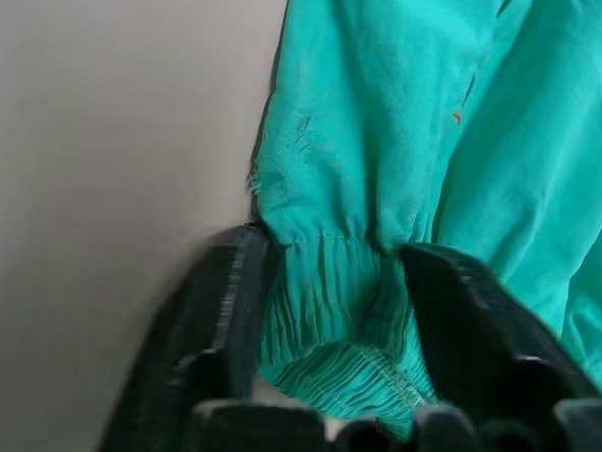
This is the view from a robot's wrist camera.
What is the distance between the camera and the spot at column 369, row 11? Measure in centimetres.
Approx. 8.7 centimetres
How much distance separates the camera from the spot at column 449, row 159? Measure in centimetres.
Approx. 11.2 centimetres
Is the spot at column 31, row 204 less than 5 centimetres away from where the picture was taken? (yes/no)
No
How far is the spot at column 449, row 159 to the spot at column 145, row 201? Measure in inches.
Approx. 3.2 inches
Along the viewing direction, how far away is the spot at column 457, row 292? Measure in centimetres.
Approx. 7.4 centimetres
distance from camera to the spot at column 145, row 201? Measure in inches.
Approx. 3.3 inches
